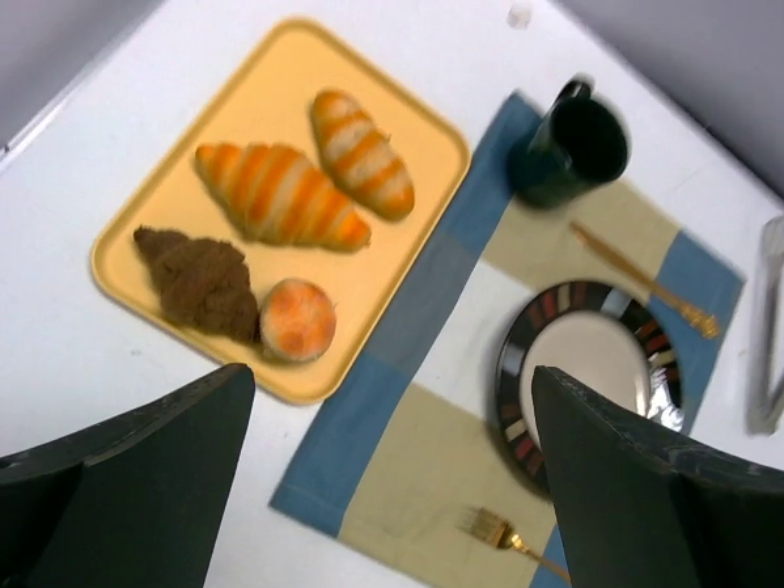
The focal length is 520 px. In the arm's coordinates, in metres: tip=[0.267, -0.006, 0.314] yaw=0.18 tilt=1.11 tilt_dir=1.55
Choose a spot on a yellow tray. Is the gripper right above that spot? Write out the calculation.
Yellow tray: at (301, 59)
Where the gripper would land: (270, 400)
Offset right in the image ≈ 0.008 m
Offset up in the image ≈ 0.315 m
Image right, in the arm's axes = (cos(yaw), sin(yaw)) = (cos(0.18), sin(0.18)) = (0.984, 0.179)
Image up, in the arm's axes = (-sin(yaw), cos(yaw)) = (-0.179, 0.984)
Move = offset right × image right + offset up × image up = 0.008 × (0.984, 0.179) + 0.315 × (-0.179, 0.984) = (-0.049, 0.311) m
New position = tip + move = (0.267, -0.006) + (-0.049, 0.311) = (0.218, 0.305) m
Distance to move = √((-0.049)² + 0.311²) = 0.315 m
Lined up (within 0.02 m)? 0.315 ≥ 0.02, so no
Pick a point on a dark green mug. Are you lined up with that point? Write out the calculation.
Dark green mug: at (542, 156)
Where the gripper would land: (270, 400)
Offset right in the image ≈ 0.224 m
Offset up in the image ≈ 0.227 m
Image right, in the arm's axes = (cos(yaw), sin(yaw)) = (cos(0.18), sin(0.18)) = (0.984, 0.179)
Image up, in the arm's axes = (-sin(yaw), cos(yaw)) = (-0.179, 0.984)
Move = offset right × image right + offset up × image up = 0.224 × (0.984, 0.179) + 0.227 × (-0.179, 0.984) = (0.180, 0.263) m
New position = tip + move = (0.267, -0.006) + (0.180, 0.263) = (0.447, 0.257) m
Distance to move = √(0.180² + 0.263²) = 0.319 m
Lined up (within 0.02 m)? 0.319 ≥ 0.02, so no
